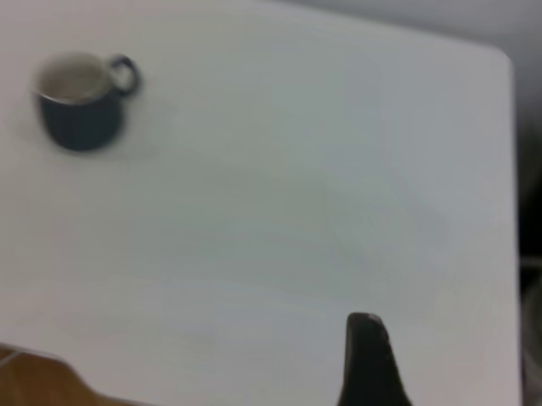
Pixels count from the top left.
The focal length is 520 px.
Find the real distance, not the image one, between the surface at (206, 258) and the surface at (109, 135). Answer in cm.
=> ~18.2 cm
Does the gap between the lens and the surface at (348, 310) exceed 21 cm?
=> yep
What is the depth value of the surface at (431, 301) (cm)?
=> The camera is 54.1 cm from the surface at (431, 301).
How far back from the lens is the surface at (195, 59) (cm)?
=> That's 70.3 cm.
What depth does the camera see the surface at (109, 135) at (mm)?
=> The surface at (109, 135) sits about 590 mm away.
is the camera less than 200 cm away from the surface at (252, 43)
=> yep
